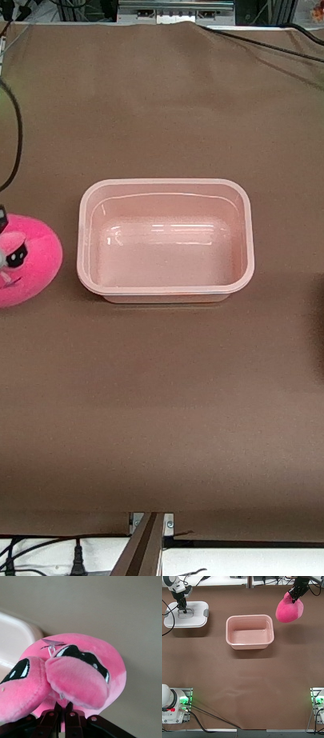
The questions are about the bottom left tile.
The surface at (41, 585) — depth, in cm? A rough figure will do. ~40 centimetres
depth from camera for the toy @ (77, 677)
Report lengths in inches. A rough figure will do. ~5 inches
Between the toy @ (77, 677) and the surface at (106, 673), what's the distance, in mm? ~33 millimetres
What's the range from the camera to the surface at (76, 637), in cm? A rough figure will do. ~20 centimetres
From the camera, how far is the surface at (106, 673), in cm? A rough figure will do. ~13 centimetres
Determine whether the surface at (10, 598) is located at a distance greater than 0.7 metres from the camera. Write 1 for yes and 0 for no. 0
